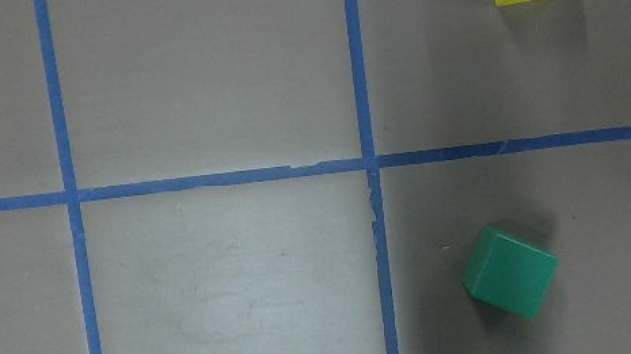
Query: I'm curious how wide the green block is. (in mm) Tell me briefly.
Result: Looks like 59 mm.
